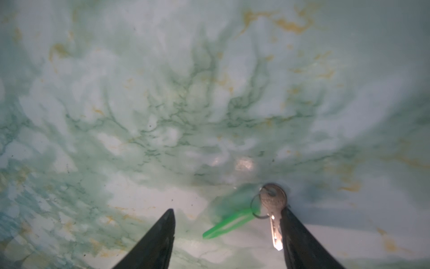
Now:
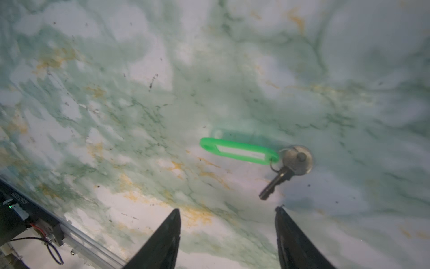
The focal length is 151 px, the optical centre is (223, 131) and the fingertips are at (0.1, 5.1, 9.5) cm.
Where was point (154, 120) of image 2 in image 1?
[82, 192]
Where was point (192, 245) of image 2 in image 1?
out of view
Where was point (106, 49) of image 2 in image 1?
[39, 160]
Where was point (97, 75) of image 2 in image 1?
[43, 177]
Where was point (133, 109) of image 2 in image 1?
[69, 190]
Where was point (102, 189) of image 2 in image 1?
[87, 256]
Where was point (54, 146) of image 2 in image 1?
[49, 235]
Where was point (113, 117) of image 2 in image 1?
[64, 200]
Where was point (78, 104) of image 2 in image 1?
[45, 199]
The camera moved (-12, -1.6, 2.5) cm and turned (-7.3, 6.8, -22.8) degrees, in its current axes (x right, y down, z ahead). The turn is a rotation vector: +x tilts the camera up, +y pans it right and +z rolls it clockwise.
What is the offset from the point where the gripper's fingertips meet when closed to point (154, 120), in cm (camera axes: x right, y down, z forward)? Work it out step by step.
Match in image 1: (82, 192)
Lens distortion: small
Without the rotation = (82, 192) rotated by (7.3, -6.8, 22.8) degrees = (37, 109)
Disparity in x = 37 - 154 = -117 px
Pixels from centre = 37 - 223 = -186 px
Depth = (focal length × move right - pixels from centre × move ahead) / disparity = (151 × (-12) - (-186) × 2.5) / (-117) = (-1812 - (-465)) / (-117) = -1347 / (-117) = 11.5 cm
Right of the camera = (x - centre x) × depth / focal length = (154 - 223) × 11.5 / 151 = -5.3 cm
Down from the camera = (y - centre y) × depth / focal length = (120 - 131) × 11.5 / 151 = -0.8 cm
From the fingertips = (right, down, depth) - fingertips = (-5.3, -0.8, 11.5) - (0.1, 5.1, 9.5) = (-5.4, -5.9, 2.0) cm
Between the fingers? no
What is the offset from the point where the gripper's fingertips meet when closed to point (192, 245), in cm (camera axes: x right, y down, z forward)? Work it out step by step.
Match in image 1: out of view, so can't triangulate
Depth by eye ≈ 15.4 cm
Right of the camera ≈ -3.2 cm
Down from the camera ≈ 10.8 cm
From the fingertips = (right, down, depth) - fingertips = (-3.2, 10.8, 15.4) - (0.1, 5.1, 9.5) = (-3.3, 5.7, 5.9) cm
Between the fingers? no
